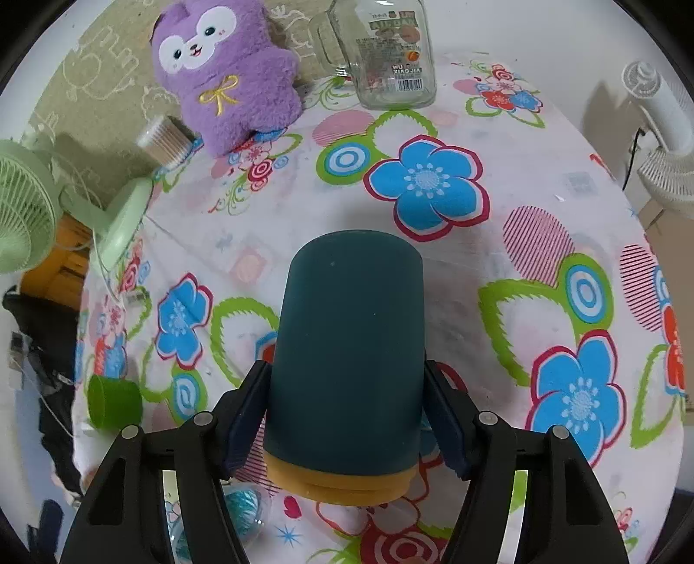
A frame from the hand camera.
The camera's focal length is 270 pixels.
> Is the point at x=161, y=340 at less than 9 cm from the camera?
no
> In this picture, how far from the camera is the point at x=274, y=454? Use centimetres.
8.4
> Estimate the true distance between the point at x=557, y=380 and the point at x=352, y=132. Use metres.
0.236
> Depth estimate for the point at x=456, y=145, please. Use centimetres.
16.7
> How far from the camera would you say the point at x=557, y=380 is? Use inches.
4.1
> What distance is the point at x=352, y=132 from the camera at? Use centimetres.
20.0
